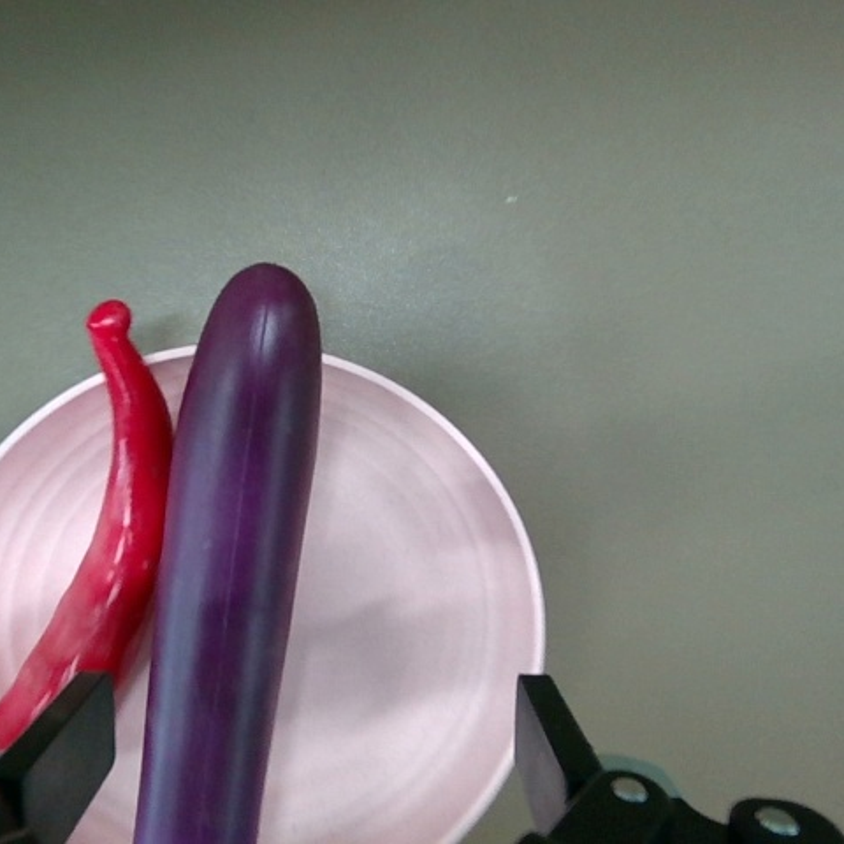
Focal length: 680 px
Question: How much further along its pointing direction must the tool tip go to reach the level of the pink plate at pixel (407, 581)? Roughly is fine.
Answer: The pink plate at pixel (407, 581) is 8 cm ahead.

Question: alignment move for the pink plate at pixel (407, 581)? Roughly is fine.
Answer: Go 3 cm right and 0 cm up.

